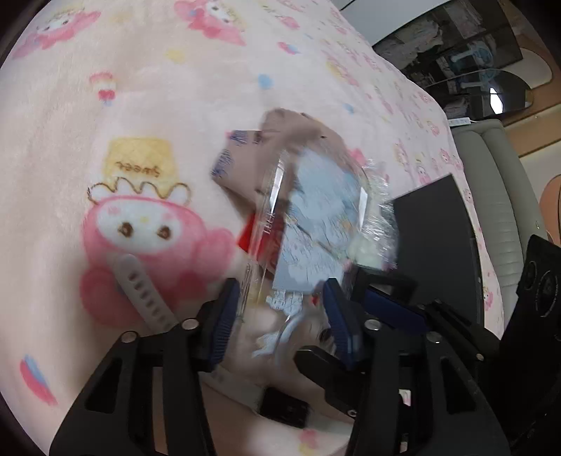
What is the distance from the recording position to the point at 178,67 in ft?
0.356

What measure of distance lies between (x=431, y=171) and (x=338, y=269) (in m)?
0.550

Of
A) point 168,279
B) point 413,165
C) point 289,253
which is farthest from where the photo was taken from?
point 413,165

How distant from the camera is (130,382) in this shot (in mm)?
42

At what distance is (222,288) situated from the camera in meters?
0.098

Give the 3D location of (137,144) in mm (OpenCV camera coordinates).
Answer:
(-74, -44, 90)

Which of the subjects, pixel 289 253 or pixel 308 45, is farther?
pixel 308 45

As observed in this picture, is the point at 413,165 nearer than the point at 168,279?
No

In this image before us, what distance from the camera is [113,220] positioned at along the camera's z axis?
0.077 meters

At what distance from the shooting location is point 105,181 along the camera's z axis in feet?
0.252

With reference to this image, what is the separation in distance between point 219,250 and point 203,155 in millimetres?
54

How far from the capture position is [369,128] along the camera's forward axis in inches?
10.34

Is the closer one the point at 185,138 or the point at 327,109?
the point at 185,138

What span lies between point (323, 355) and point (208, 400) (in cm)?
6.4

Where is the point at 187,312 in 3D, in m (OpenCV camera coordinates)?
(-0.046, 0.042, 0.095)

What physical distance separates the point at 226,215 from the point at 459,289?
0.706 ft

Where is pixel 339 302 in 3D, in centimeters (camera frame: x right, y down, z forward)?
(2.8, 3.4, 9.2)

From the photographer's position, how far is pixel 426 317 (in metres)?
0.113

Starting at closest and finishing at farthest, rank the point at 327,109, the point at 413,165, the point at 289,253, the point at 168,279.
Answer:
the point at 168,279 < the point at 289,253 < the point at 327,109 < the point at 413,165

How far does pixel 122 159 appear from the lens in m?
0.083

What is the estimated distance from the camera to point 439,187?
0.193m

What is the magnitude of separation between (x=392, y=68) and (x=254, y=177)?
971mm

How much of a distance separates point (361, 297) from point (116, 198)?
162 mm
